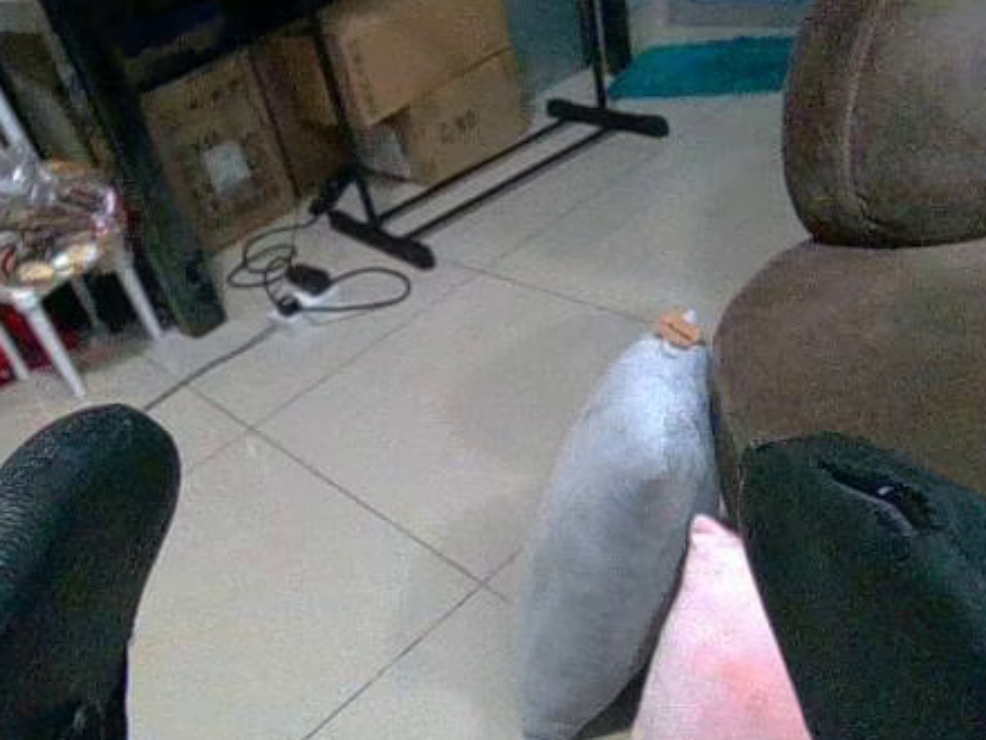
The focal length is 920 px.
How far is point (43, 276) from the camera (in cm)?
159.2
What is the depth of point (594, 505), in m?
0.787
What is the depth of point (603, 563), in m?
0.801
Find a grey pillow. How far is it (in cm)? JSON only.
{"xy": [635, 474], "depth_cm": 73.8}
